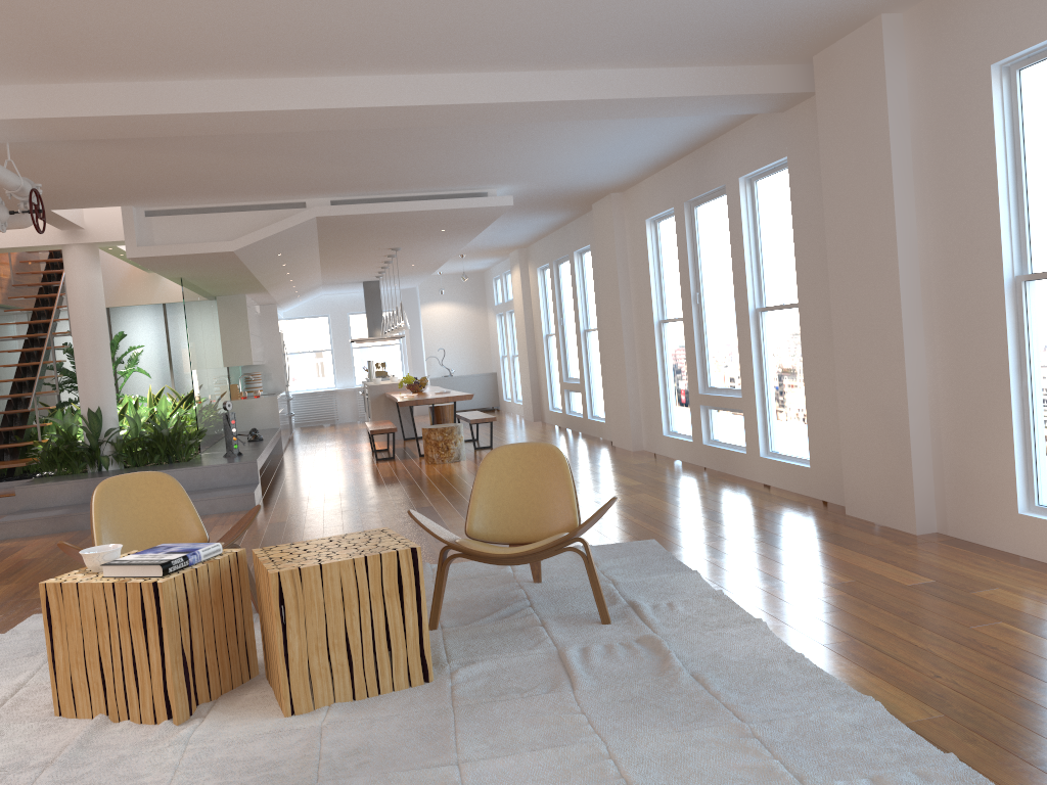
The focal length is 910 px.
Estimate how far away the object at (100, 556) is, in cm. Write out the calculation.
Opposite edges: (80, 554), (121, 544)
Physical span ≈ 16.3 cm
Apparent span = √((121 - 80)² + (554 - 544)²) = 42 px
Distance from the camera = focal length × physical span / apparent span = 910 × 16.3 / 42 = 353.2 cm
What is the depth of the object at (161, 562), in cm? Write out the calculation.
Opposite edges: (108, 576), (219, 542)
Physical span ≈ 43.9 cm
Apparent span = √((219 - 108)² + (576 - 542)²) = 116 px
Distance from the camera = focal length × physical span / apparent span = 910 × 43.9 / 116 = 344.4 cm
